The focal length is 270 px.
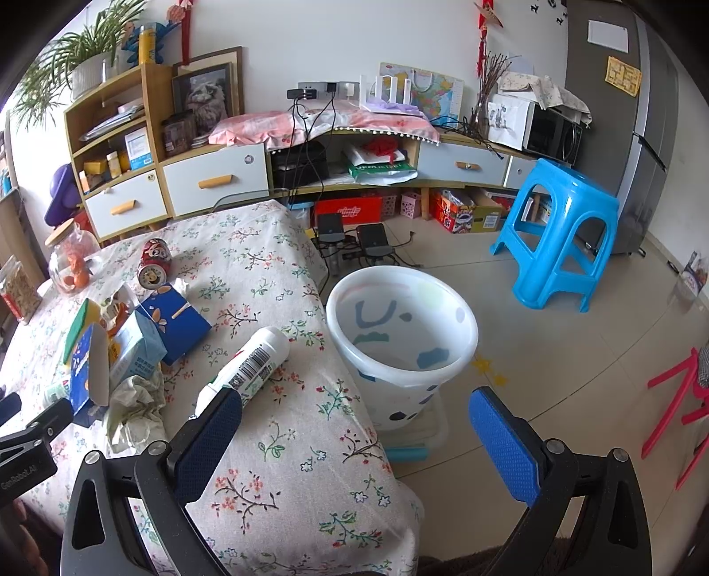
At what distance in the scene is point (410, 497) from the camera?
0.19 meters

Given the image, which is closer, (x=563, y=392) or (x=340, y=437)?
(x=340, y=437)

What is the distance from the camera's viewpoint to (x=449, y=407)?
0.56 meters

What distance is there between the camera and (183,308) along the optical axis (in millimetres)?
271

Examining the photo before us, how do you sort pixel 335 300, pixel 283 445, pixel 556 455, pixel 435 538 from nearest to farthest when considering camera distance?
pixel 556 455, pixel 283 445, pixel 335 300, pixel 435 538

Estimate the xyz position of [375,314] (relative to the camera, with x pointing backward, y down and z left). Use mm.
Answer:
(-436, 5, -30)

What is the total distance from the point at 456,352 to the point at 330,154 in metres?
1.01

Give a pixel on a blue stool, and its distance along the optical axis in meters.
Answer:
[560,228], 0.628 meters

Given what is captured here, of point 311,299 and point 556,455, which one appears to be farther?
point 311,299

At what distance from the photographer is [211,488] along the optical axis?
162 mm

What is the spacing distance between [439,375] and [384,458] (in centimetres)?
10.5

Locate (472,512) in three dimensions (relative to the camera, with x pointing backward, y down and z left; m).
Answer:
(-0.389, 0.389, -0.226)

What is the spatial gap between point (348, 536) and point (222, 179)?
95.1cm

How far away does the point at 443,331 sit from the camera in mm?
390

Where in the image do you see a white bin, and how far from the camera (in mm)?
(401, 341), 469 mm

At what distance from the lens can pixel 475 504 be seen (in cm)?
40.2

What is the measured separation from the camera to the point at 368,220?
1.10 meters

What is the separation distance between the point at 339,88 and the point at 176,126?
65.2cm

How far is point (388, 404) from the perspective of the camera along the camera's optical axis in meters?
0.32
